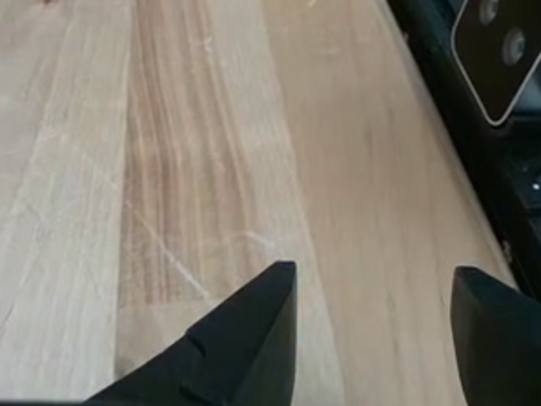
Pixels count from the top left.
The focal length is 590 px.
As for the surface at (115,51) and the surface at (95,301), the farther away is the surface at (115,51).
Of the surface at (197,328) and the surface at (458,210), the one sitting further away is the surface at (458,210).
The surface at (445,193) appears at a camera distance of 17.9 centimeters.
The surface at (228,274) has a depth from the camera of 15.6 centimeters.
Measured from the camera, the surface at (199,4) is 23.7 centimeters away.
